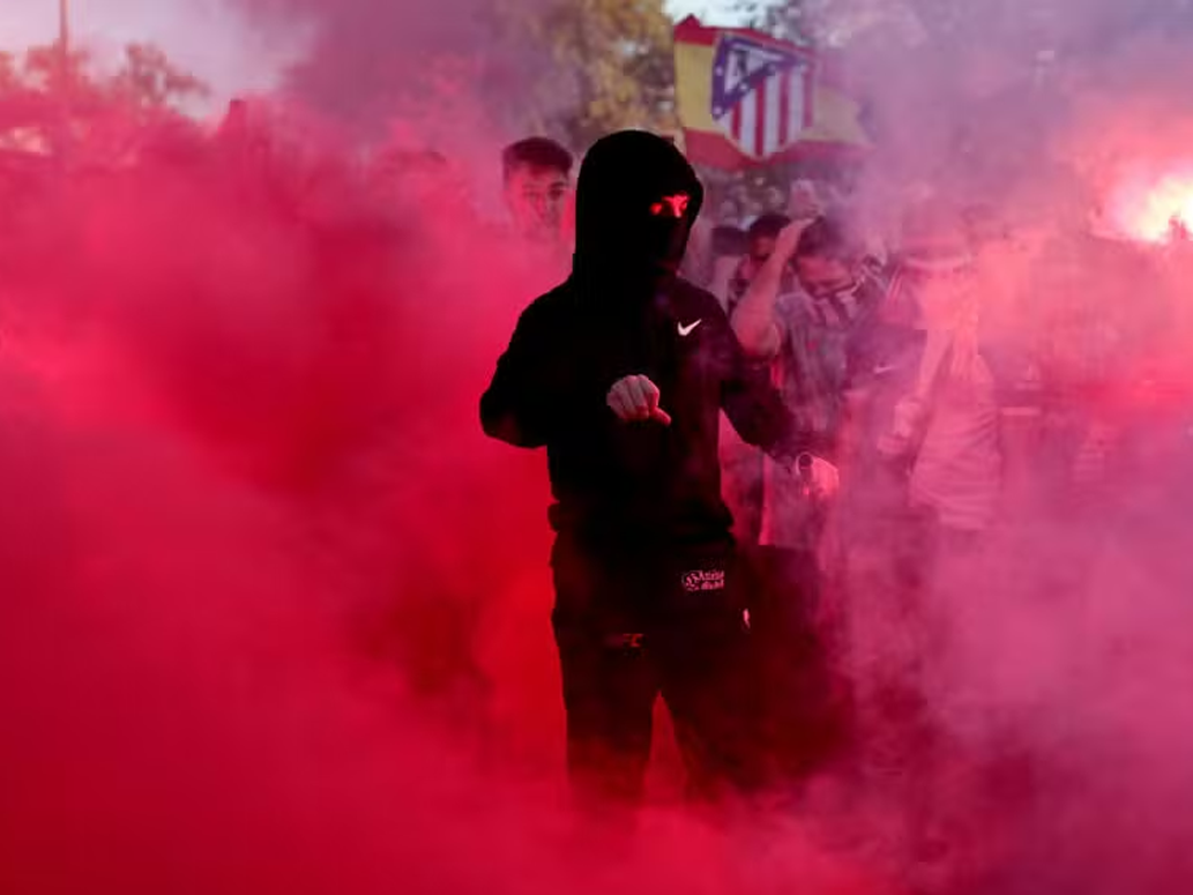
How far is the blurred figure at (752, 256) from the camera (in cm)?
584.4
